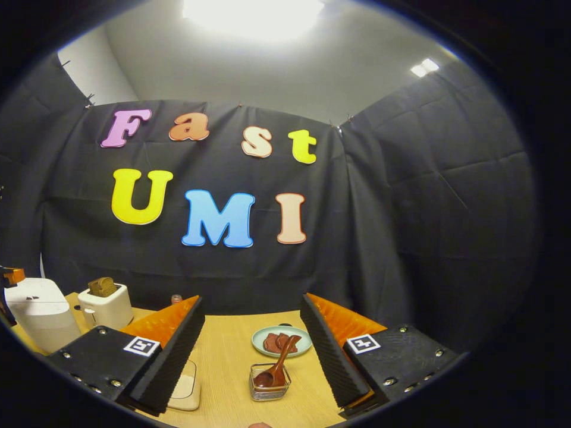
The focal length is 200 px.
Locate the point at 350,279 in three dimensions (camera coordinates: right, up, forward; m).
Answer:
(0.365, -0.392, 0.947)

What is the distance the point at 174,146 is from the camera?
83.6 cm

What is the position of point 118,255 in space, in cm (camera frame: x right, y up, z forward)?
(-79.5, -23.3, 63.6)

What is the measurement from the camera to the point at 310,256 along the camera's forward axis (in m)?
1.002

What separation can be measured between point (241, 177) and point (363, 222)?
0.700 m

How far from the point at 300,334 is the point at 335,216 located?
0.728 metres

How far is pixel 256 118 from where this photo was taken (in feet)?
3.560

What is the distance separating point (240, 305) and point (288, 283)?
0.903ft

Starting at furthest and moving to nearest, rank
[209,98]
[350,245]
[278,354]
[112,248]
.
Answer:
[209,98]
[350,245]
[112,248]
[278,354]

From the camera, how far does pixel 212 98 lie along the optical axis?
197.5 centimetres

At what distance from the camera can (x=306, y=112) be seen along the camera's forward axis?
2316 millimetres

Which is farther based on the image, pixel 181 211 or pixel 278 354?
pixel 181 211

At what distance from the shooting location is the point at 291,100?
7.117 ft

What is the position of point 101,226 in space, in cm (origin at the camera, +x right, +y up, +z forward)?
(-89.1, -6.8, 60.7)

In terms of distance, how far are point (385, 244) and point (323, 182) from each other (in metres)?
0.534

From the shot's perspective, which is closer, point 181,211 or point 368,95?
point 181,211

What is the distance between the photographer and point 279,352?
426 mm

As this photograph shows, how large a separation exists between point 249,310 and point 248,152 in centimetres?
95.8

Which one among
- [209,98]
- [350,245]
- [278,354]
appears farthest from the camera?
[209,98]

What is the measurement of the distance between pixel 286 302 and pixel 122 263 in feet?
2.874

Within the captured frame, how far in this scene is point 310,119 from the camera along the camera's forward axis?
1265 millimetres

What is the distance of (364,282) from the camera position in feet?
2.793
